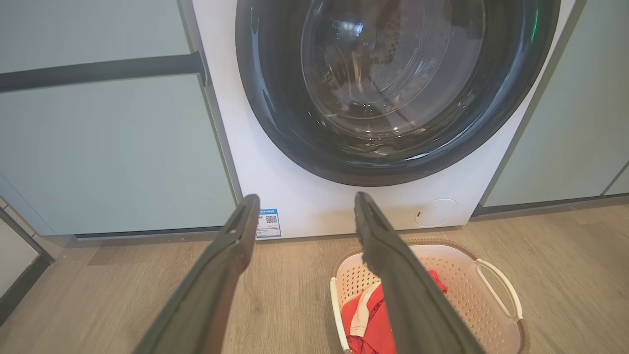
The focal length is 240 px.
Distance of the spot at <314, 23> from the lens? In centimeters, please. Answer: 37.0
Determine whether the basket seen at <459, 276> is located at a distance greater than 71 centimetres from the camera. Answer: nope
distance from camera to the spot at <81, 136>? In centimeters, please. Answer: 44.8
How much farther off is the spot at <204, 25> than the spot at <379, 250>? In centimeters, please. Answer: 26.5
Depth check: which is nearer the camera, the spot at <102, 98> or the spot at <551, 30>? Answer: spot at <551, 30>
